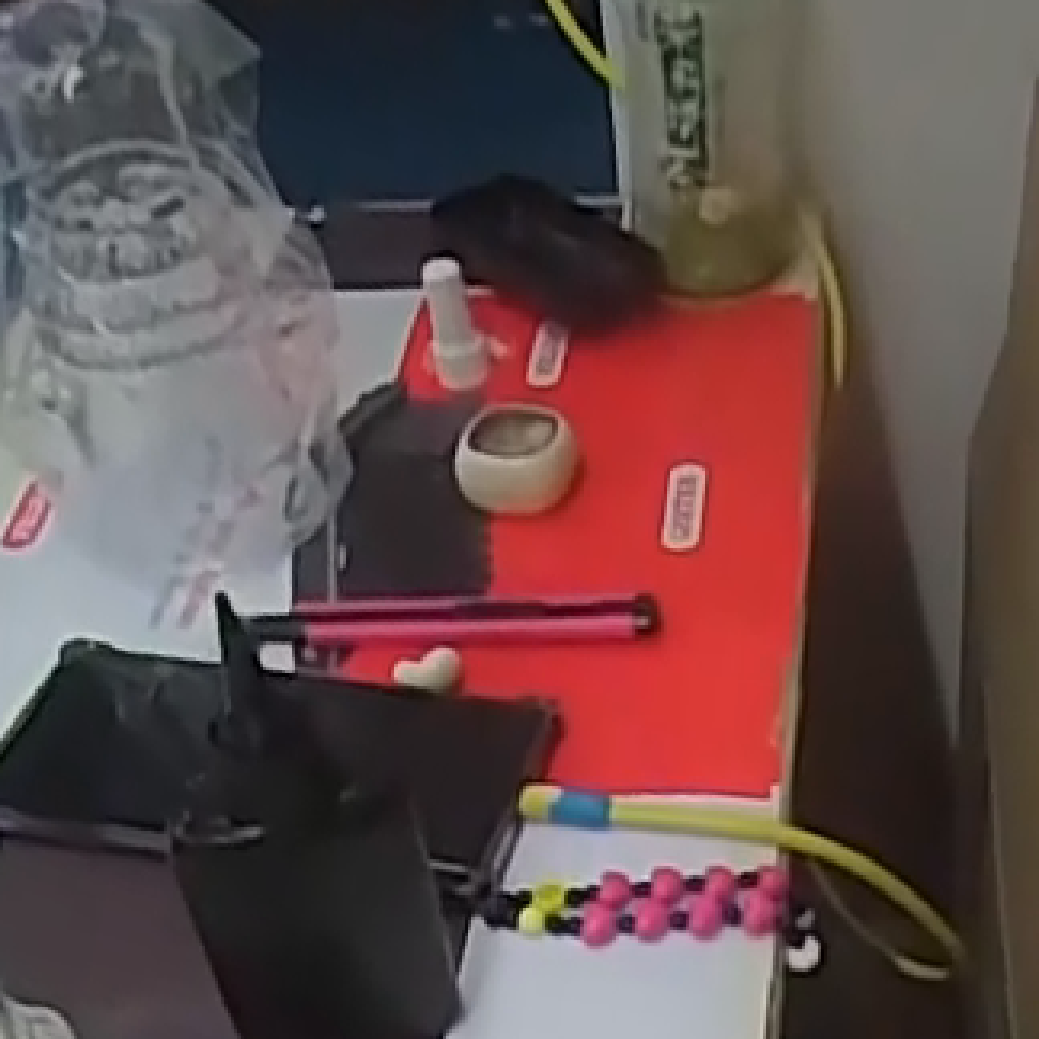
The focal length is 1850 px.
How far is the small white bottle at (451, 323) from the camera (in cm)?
68.9
